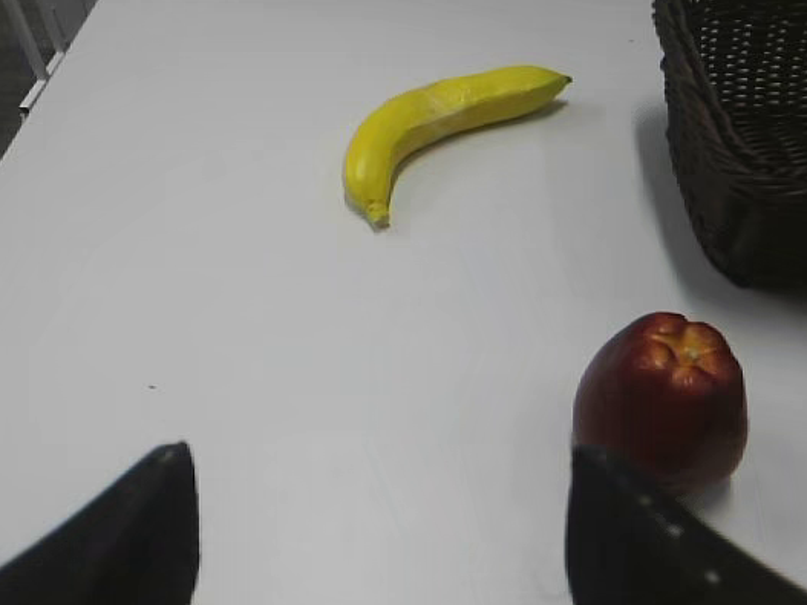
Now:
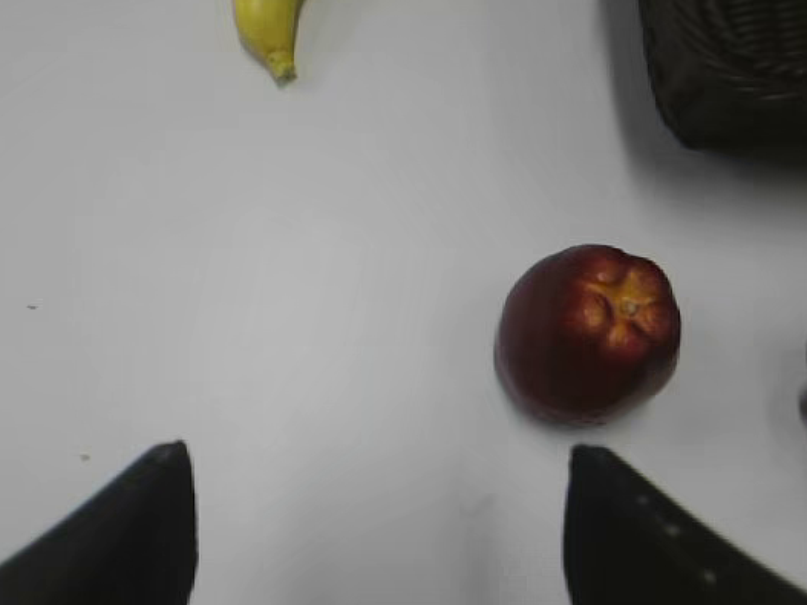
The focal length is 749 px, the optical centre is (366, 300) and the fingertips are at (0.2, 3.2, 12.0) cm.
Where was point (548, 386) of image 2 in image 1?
[623, 436]
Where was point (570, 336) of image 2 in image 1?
[638, 378]
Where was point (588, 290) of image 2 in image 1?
[652, 339]
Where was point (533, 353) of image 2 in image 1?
[605, 402]
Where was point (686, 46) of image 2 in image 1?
[718, 165]
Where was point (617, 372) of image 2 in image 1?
[687, 416]
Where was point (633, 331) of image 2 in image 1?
[696, 372]
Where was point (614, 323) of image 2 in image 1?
[678, 365]
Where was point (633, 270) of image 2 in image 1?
[691, 328]
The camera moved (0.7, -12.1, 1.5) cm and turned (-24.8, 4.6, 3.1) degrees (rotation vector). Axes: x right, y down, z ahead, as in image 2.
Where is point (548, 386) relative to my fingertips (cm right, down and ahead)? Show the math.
In image 1: (623, 436)
Lens distortion: small
Without the rotation = (623, 436) rotated by (24.8, -4.6, -3.1) degrees = (559, 94)
Shift in y = 94 - 386 = -292 px
Pixels from centre = 94 - 300 = -206 px
Depth = (focal length * move down - pixels from centre * move ahead) / shift = (749 * (-12.1) - (-206) * 1.5) / (-292) = (-9062.9 - (-309)) / (-292) = -8753.9 / (-292) = 30.0 cm
Right of the camera = (x - centre x) * depth / focal length = (548 - 366) * 30.0 / 749 = 7.3 cm
Down from the camera = (y - centre y) * depth / focal length = (386 - 300) * 30.0 / 749 = 3.4 cm
Offset = (right, down, depth) - fingertips = (7.3, 3.4, 30.0) - (0.2, 3.2, 12.0) = (7.1, 0.2, 18.0) cm
Between the fingers? no
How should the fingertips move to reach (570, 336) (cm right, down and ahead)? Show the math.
In image 1: (638, 378)
Lens distortion: small
Without the rotation = (638, 378) rotated by (24.8, -4.6, -3.1) degrees = (579, 32)
Shift in y = 32 - 336 = -304 px
Pixels from centre = 32 - 300 = -268 px
Depth = (focal length * move down - pixels from centre * move ahead) / shift = (749 * (-12.1) - (-268) * 1.5) / (-304) = (-9062.9 - (-402)) / (-304) = -8660.9 / (-304) = 28.5 cm
Right of the camera = (x - centre x) * depth / focal length = (570 - 366) * 28.5 / 749 = 7.8 cm
Down from the camera = (y - centre y) * depth / focal length = (336 - 300) * 28.5 / 749 = 1.4 cm
Offset = (right, down, depth) - fingertips = (7.8, 1.4, 28.5) - (0.2, 3.2, 12.0) = (7.6, -1.8, 16.5) cm
Between the fingers? no
